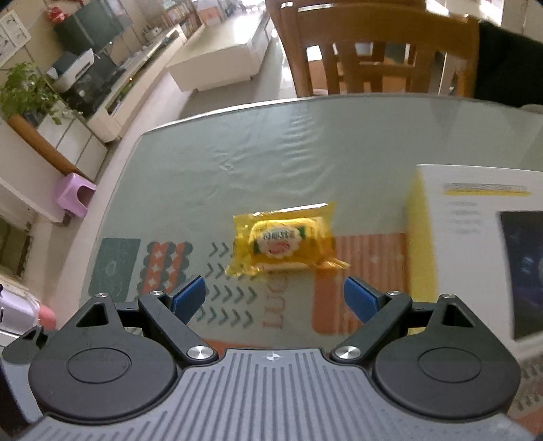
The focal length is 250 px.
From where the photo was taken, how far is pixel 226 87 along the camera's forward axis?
1775mm

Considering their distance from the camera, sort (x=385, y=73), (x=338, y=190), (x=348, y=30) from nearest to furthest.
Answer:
(x=338, y=190) < (x=348, y=30) < (x=385, y=73)

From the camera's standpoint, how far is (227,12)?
5.946ft

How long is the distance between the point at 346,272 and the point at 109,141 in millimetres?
2465

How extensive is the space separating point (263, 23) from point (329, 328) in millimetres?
2388

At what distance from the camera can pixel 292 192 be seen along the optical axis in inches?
11.58

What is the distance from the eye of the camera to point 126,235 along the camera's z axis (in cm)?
33.4

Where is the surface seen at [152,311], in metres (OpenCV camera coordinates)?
(-0.041, 0.031, 0.074)

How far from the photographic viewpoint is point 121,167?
5.574 feet

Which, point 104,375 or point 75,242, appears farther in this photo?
point 75,242

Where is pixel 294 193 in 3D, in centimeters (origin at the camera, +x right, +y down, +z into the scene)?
(2.2, -2.9, 29.3)

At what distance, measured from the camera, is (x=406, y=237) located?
0.234 m

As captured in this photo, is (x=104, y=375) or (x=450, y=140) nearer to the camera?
(x=104, y=375)

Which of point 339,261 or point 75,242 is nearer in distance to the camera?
point 339,261

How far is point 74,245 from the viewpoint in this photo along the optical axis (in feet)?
4.888

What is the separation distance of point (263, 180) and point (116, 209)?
0.264 m

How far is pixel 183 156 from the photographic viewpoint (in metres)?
0.376

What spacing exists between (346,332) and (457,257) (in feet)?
0.396

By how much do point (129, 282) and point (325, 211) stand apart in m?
0.270

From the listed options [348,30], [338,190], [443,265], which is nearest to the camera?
[443,265]

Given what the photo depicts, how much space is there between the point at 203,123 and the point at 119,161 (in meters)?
1.795

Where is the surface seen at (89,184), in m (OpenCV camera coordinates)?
(-1.516, -0.279, 1.629)

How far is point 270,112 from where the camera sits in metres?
0.371
